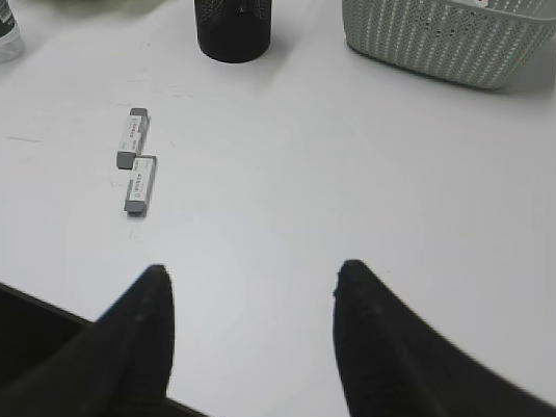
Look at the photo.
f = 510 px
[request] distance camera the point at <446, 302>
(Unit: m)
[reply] 0.361 m
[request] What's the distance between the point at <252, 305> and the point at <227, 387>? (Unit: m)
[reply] 0.057 m
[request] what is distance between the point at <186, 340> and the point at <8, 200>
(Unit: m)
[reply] 0.187 m
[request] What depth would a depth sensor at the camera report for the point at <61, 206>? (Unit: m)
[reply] 0.395 m
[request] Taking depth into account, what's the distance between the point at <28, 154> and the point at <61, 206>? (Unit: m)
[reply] 0.066 m
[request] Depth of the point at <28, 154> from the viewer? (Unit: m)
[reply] 0.424 m
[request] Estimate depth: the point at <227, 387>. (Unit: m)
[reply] 0.321 m
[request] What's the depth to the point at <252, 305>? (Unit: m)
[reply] 0.353 m
